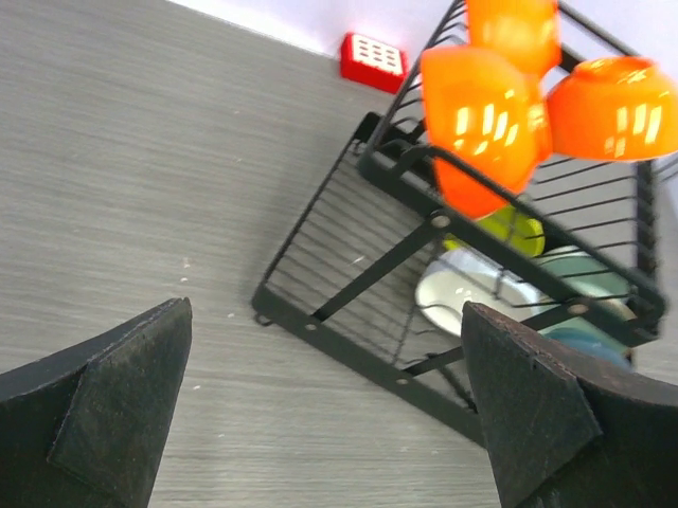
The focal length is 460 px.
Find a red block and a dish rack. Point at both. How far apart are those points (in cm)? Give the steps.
Red block: at (371, 60), depth ≈ 64.7 cm
Dish rack: at (361, 246), depth ≈ 52.7 cm
Difference in the image plane ≈ 26.7 cm
Depth difference = 64.7 − 52.7 = 12.0 cm
Total distance = √(difference in the image plane² + depth difference²) = √(26.7² + 12.0²) = 29.3 cm
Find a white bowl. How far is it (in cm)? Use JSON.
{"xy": [459, 279], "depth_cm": 47.6}
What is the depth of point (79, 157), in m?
0.45
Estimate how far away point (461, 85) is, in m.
0.25
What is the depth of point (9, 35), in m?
0.48
